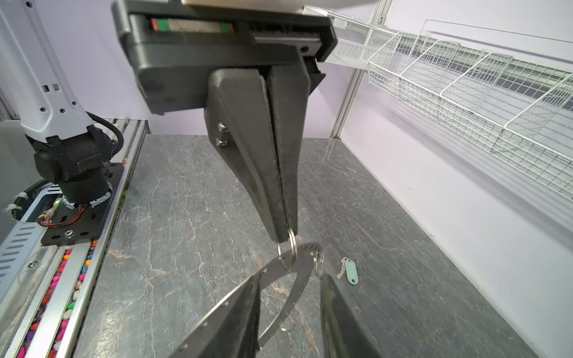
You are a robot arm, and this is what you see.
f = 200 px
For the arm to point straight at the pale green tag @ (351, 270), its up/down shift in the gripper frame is 25.9 centimeters down.
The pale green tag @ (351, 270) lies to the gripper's right.
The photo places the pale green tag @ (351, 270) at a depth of 41.0 centimeters.
